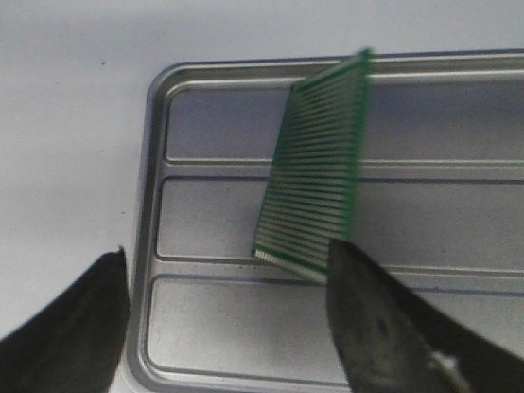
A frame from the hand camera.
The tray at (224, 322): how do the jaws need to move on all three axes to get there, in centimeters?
Left: 0.1 cm; down: 6.6 cm; forward: 6.4 cm.
